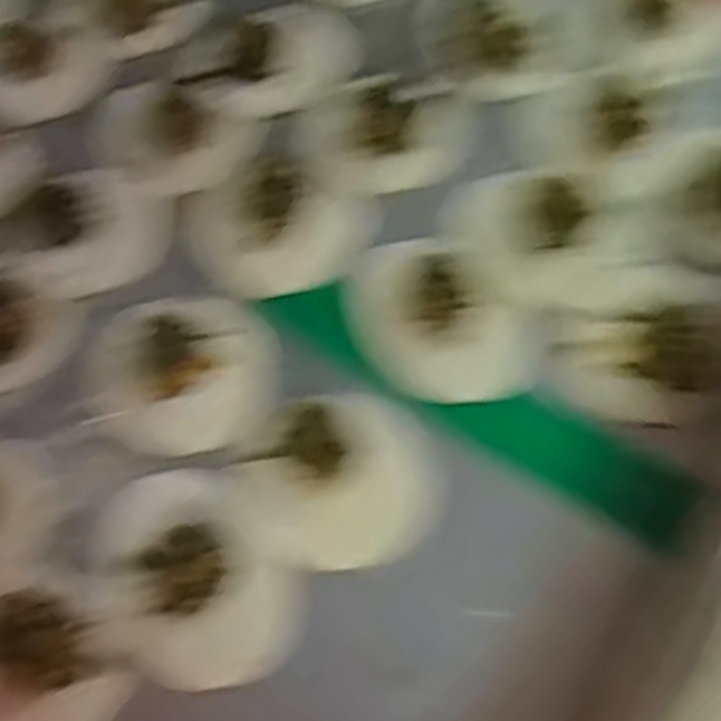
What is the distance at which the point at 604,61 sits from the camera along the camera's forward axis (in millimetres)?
535

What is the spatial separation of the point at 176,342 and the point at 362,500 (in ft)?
0.43

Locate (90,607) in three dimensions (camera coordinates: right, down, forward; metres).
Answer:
(-0.132, 0.120, 0.418)

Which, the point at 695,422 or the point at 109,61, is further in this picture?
the point at 109,61

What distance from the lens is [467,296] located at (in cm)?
46.2

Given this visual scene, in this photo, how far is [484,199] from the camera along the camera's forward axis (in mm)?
496

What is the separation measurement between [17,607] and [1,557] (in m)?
0.05

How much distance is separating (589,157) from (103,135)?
307mm

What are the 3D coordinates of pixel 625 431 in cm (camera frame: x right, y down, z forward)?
(13.8, 3.6, 44.5)

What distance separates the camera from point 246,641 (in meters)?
0.41

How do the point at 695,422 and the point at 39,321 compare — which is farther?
the point at 39,321

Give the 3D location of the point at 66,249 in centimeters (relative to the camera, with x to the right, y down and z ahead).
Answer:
(-17.7, -6.7, 50.2)

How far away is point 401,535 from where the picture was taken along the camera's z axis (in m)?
0.43

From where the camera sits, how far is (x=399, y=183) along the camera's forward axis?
0.51 meters

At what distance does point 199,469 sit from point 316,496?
2.67 inches

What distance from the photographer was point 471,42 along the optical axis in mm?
525

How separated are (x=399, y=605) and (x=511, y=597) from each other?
55 millimetres

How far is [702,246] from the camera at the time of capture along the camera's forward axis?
18.55 inches

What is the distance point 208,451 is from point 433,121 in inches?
9.61

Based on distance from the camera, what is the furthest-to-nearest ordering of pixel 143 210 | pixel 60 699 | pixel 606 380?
1. pixel 143 210
2. pixel 606 380
3. pixel 60 699

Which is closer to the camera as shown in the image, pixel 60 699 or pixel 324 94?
pixel 60 699

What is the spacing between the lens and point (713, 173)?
0.47m

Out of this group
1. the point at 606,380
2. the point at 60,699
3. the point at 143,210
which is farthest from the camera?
the point at 143,210
